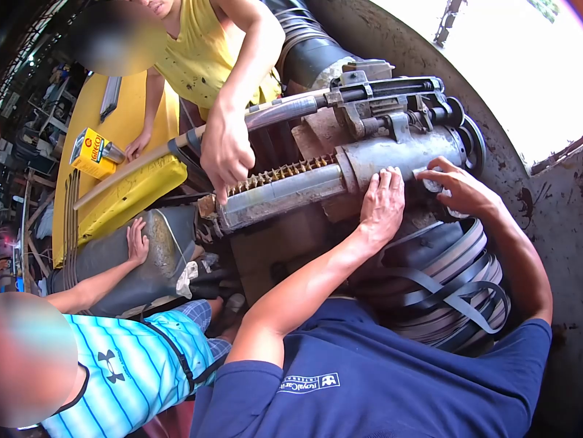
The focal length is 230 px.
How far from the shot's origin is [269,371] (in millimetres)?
224

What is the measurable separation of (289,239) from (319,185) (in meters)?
0.937

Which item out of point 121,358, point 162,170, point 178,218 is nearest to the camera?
point 121,358

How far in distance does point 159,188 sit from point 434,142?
0.969m

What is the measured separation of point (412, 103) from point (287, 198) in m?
0.479

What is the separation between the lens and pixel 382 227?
0.348m

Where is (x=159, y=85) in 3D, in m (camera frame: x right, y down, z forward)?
(-0.557, -0.565, 0.699)

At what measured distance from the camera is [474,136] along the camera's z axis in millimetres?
392

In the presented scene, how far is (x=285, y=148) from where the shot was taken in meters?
1.000

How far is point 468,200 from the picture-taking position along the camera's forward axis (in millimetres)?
285

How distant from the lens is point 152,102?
0.727 m

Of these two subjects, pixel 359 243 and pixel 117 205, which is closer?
pixel 359 243

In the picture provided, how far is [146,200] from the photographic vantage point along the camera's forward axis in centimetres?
84.3

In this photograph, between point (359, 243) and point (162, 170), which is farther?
point (162, 170)

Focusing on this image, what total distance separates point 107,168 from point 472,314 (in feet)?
4.763

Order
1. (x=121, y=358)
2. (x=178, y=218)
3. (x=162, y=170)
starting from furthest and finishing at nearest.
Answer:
(x=178, y=218)
(x=162, y=170)
(x=121, y=358)

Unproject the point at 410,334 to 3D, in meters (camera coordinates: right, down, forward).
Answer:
(0.338, 0.326, 0.510)

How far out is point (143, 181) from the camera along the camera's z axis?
75.6cm

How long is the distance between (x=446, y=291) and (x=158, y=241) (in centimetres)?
93.4

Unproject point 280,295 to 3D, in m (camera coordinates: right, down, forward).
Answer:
(-0.016, 0.109, 0.306)

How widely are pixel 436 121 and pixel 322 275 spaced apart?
17.73 inches

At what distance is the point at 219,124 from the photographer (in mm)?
318

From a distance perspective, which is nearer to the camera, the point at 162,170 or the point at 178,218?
the point at 162,170
